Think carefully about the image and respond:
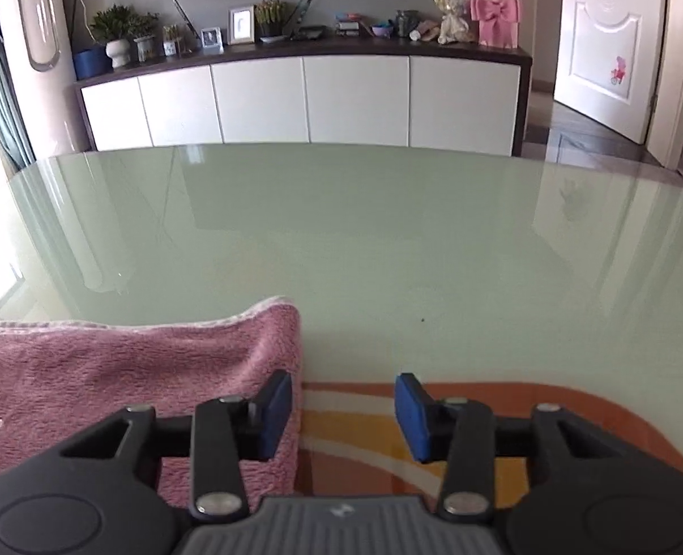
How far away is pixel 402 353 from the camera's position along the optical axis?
205 millimetres

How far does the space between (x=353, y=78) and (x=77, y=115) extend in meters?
1.407

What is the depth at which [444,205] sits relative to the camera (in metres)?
0.311

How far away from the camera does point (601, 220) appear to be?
0.292m

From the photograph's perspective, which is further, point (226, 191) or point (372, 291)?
point (226, 191)

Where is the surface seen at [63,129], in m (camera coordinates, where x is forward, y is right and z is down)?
(1.655, -1.369, -0.733)

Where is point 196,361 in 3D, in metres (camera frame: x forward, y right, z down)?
(0.189, -0.068, 0.039)

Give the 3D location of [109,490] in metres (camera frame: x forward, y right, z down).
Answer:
(0.052, -0.036, 0.033)

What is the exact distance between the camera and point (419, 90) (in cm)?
128.3

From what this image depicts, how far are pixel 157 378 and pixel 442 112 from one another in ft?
4.430

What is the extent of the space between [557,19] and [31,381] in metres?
2.727

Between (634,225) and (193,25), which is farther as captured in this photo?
(193,25)

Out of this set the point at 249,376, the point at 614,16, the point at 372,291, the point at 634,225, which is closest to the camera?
the point at 249,376

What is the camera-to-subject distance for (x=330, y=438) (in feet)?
0.558

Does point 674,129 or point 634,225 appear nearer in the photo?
point 634,225

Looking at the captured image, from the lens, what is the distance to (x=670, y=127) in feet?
4.614

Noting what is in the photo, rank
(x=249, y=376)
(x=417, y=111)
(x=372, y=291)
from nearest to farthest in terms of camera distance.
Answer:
(x=249, y=376) < (x=372, y=291) < (x=417, y=111)

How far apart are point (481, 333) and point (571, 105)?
251.3 cm

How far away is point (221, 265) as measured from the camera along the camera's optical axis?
10.58 inches

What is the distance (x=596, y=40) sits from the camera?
1689 mm

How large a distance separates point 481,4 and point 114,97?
1526 millimetres

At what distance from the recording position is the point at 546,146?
1.703 m

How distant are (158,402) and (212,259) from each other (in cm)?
12.3
